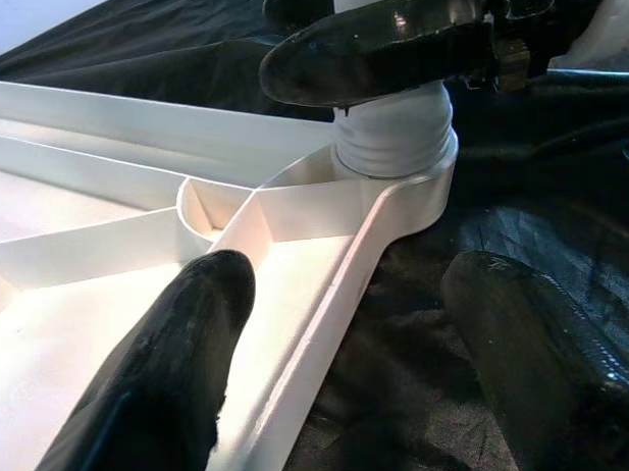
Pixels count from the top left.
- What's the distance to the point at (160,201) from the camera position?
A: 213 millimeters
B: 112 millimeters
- A: 213 millimeters
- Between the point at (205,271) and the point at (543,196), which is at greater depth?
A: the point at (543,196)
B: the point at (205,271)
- A: the point at (543,196)
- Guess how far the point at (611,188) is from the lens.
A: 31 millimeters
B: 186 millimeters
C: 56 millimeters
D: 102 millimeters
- B: 186 millimeters
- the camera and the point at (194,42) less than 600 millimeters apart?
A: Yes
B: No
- A: Yes
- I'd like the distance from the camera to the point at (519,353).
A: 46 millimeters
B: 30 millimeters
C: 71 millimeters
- C: 71 millimeters
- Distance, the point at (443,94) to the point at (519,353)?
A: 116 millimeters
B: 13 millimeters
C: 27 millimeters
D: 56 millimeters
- A: 116 millimeters
